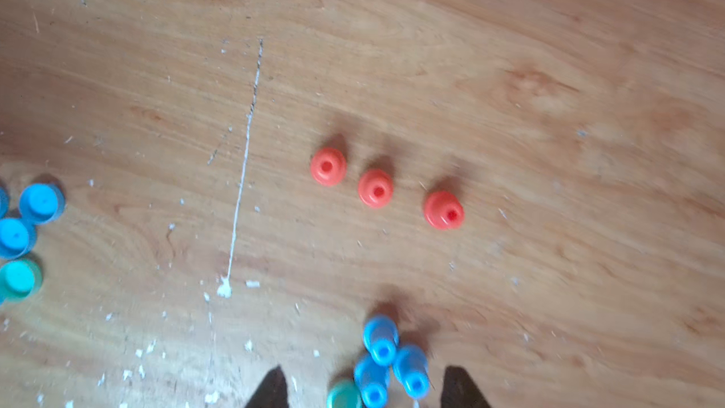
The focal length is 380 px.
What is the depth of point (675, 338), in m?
0.309
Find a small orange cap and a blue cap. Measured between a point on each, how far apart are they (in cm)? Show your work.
Small orange cap: at (327, 165), depth ≈ 25.7 cm
Blue cap: at (41, 205), depth ≈ 27.3 cm
Gap in the image plane ≈ 20.6 cm
Depth gap = 27.3 − 25.7 = 1.6 cm
Total distance = √(gap in the image plane² + depth gap²) = √(20.6² + 1.6²) = 20.7 cm
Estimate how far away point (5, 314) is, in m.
0.276
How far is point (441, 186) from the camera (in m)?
0.295
